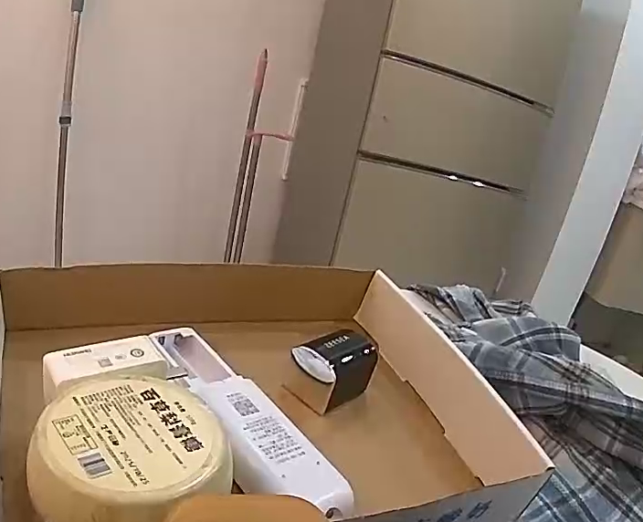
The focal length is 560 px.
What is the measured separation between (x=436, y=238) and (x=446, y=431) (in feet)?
3.911

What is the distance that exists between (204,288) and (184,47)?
136.7 centimetres

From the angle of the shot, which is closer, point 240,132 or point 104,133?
point 104,133

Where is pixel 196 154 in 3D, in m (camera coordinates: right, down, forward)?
(-0.356, -0.326, 1.627)

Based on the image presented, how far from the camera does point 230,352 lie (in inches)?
12.25

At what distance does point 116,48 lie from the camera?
142.7 centimetres

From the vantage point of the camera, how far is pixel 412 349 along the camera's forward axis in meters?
0.334

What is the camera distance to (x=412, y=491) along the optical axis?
0.821 ft

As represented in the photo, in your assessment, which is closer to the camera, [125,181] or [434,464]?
[434,464]

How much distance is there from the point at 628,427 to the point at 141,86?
1494 mm

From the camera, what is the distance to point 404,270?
147.0 cm

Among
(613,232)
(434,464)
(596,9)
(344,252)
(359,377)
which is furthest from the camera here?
(613,232)

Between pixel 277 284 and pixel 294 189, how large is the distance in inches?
53.29

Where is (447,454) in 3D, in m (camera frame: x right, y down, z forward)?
(0.070, 0.101, 0.284)

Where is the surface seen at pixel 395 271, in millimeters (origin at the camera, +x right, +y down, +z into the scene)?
(193, 23, 1465)

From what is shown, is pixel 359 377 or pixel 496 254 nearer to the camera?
pixel 359 377

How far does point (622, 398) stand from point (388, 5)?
1113mm

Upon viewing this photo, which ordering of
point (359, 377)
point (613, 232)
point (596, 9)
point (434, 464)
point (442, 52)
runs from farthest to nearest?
1. point (613, 232)
2. point (596, 9)
3. point (442, 52)
4. point (359, 377)
5. point (434, 464)

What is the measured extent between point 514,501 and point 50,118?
1.554m

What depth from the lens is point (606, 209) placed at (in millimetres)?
1713

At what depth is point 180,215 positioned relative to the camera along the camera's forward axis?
5.514 feet

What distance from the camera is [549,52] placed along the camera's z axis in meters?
1.319

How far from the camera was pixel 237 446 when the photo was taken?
0.224m
